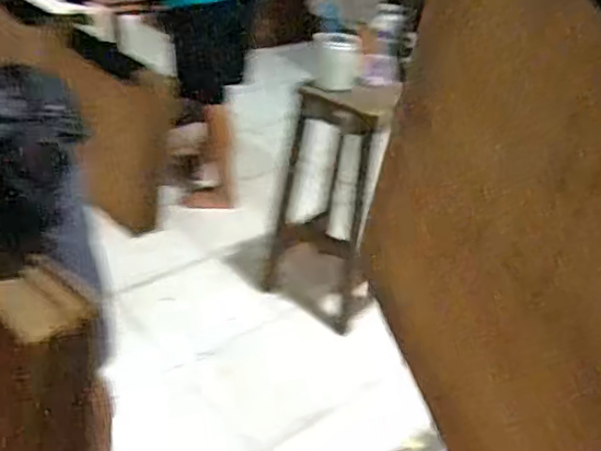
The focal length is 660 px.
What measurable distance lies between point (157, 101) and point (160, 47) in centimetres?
19.9

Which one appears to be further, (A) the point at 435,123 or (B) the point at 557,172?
(A) the point at 435,123

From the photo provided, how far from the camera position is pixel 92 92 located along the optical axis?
2518 mm

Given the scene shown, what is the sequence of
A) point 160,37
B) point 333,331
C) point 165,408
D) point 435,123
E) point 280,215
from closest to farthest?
point 435,123 → point 165,408 → point 333,331 → point 280,215 → point 160,37

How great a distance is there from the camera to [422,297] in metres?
0.619

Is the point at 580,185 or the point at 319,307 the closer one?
the point at 580,185

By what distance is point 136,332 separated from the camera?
6.649ft

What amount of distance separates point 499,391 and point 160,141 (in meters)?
2.193

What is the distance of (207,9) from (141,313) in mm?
1103

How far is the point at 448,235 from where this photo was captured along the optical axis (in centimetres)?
57.8

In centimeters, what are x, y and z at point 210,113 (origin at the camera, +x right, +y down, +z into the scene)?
(-34.6, -43.2, 255.6)

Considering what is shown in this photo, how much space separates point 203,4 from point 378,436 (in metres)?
1.574

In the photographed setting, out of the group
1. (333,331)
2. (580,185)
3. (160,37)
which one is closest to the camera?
(580,185)

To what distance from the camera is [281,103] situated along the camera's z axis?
2.544 meters

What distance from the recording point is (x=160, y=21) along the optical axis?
7.995 feet

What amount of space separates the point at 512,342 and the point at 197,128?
217.6cm

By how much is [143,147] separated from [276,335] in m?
1.045

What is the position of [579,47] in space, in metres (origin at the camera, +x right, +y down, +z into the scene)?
(0.187, -0.119, 0.445)

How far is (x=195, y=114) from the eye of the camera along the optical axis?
2.553 meters

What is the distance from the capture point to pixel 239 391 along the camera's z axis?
5.940 feet

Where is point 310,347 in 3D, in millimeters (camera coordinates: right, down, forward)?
(28, 351, 1906)

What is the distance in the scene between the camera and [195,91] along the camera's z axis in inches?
99.60

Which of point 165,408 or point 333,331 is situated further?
point 333,331
